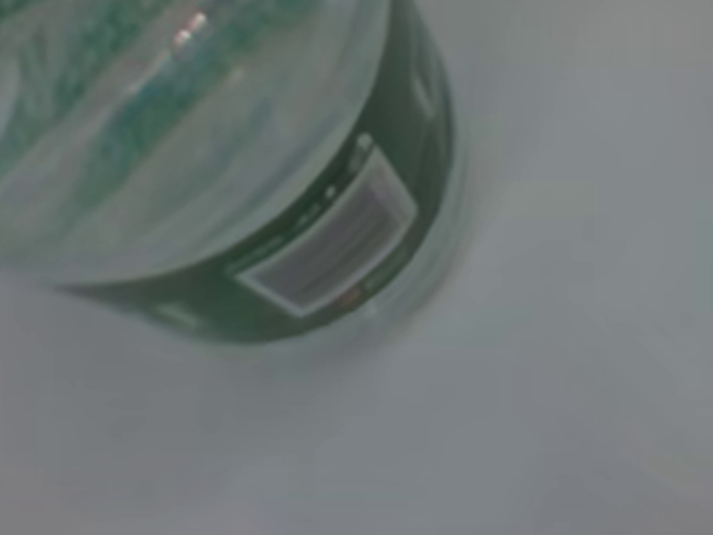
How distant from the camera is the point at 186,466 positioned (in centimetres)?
21.4

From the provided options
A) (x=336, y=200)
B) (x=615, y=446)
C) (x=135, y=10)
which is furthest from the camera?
(x=615, y=446)

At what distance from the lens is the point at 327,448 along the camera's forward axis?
0.21 meters

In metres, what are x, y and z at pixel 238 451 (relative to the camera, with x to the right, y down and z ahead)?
(-0.018, 0.029, 0.213)

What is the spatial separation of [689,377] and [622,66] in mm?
50

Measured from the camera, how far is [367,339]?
0.21 meters

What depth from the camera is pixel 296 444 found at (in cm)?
21.1

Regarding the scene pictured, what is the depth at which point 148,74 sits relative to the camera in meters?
0.11

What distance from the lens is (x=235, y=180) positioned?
12.5 centimetres

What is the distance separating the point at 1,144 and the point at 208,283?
0.04 metres

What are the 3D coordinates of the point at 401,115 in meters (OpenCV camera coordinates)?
(0.005, -0.017, 0.150)

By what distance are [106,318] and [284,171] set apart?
0.10 meters

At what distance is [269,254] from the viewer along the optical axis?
0.469 ft

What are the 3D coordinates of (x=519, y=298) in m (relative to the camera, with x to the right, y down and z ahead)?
(0.025, 0.005, 0.209)

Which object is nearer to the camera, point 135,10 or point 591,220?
point 135,10

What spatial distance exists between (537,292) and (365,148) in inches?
2.90

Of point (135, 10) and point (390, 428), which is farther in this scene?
point (390, 428)

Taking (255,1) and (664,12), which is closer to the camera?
(255,1)

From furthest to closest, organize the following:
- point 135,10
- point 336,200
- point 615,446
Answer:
point 615,446 > point 336,200 > point 135,10

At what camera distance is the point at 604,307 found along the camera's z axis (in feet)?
0.68

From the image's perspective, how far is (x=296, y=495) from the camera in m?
0.21

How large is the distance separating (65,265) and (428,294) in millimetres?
94
